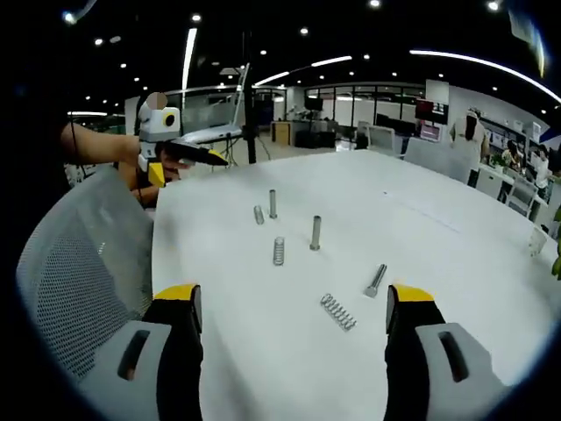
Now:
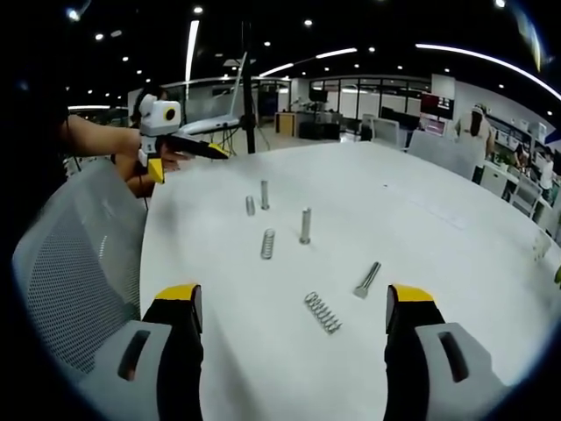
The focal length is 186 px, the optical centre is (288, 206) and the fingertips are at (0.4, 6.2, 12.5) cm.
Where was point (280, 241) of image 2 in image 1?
[290, 248]
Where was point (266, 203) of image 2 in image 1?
[274, 212]
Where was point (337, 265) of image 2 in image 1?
[346, 268]
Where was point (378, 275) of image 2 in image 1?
[384, 276]
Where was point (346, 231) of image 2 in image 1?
[352, 237]
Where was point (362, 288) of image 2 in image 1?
[372, 288]
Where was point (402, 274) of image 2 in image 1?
[406, 275]
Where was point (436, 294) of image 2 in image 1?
[437, 292]
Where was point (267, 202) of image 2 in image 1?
[275, 211]
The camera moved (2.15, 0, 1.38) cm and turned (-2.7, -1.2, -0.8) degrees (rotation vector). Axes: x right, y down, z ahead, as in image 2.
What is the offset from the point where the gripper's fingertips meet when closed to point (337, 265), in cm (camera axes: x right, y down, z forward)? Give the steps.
Match in image 1: (346, 268)
Lens distortion: too large to triangulate
Depth by eye ≈ 23.9 cm
Right of the camera ≈ 6.7 cm
Down from the camera ≈ 8.0 cm
Offset = (right, down, depth) - fingertips = (6.7, 8.0, 23.9) - (0.4, 6.2, 12.5) = (6.3, 1.8, 11.4) cm
Between the fingers? no
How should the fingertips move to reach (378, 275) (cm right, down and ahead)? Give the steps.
Match in image 1: (384, 276)
Lens distortion: too large to triangulate
Depth by eye ≈ 21.9 cm
Right of the camera ≈ 12.2 cm
Down from the camera ≈ 9.3 cm
Offset = (right, down, depth) - fingertips = (12.2, 9.3, 21.9) - (0.4, 6.2, 12.5) = (11.8, 3.1, 9.4) cm
Between the fingers? no
